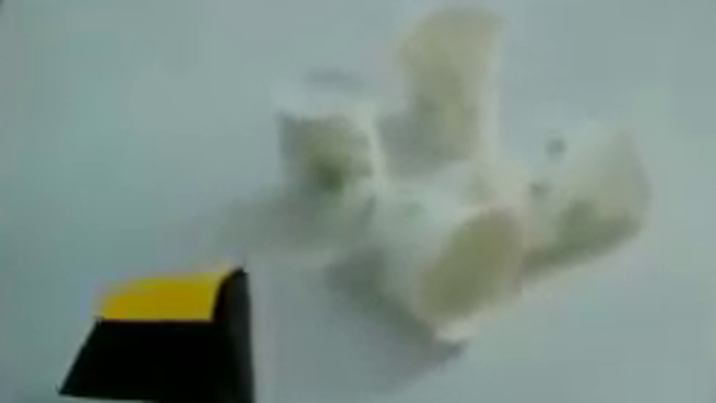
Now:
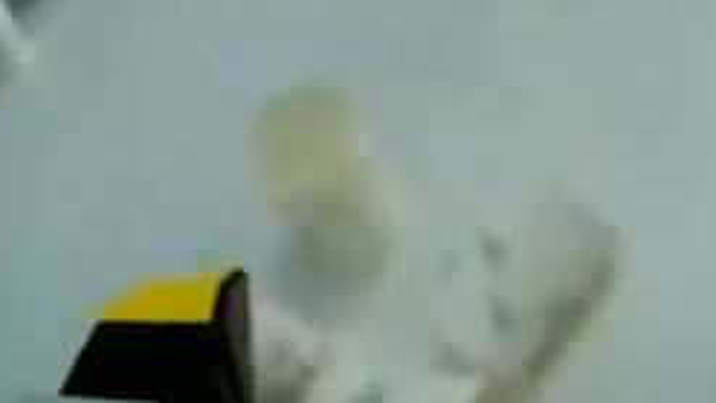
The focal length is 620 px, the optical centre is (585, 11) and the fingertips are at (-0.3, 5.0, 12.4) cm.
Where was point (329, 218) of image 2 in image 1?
[445, 96]
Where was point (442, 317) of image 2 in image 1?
[491, 173]
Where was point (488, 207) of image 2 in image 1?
[565, 126]
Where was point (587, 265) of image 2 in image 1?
[617, 193]
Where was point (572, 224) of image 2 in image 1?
[622, 156]
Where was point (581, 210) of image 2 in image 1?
[633, 149]
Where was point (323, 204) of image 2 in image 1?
[446, 81]
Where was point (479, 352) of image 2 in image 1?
[507, 200]
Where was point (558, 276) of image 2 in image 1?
[593, 184]
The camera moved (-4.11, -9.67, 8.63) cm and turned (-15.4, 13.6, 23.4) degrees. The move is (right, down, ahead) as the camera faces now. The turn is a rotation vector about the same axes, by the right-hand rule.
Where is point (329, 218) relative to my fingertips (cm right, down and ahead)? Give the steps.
In image 1: (445, 96)
Lens distortion: too large to triangulate
Depth by eye ≈ 27.6 cm
Right of the camera ≈ -12.7 cm
Down from the camera ≈ 10.3 cm
From the fingertips = (right, down, depth) - fingertips = (-12.7, 10.3, 27.6) - (-0.3, 5.0, 12.4) = (-12.4, 5.3, 15.2) cm
Is that point where the fingertips would close? no
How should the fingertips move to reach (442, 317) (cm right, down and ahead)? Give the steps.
In image 1: (491, 173)
Lens distortion: too large to triangulate
Depth by eye ≈ 23.1 cm
Right of the camera ≈ -6.0 cm
Down from the camera ≈ 12.8 cm
From the fingertips = (right, down, depth) - fingertips = (-6.0, 12.8, 23.1) - (-0.3, 5.0, 12.4) = (-5.7, 7.8, 10.7) cm
Is that point where the fingertips would close? no
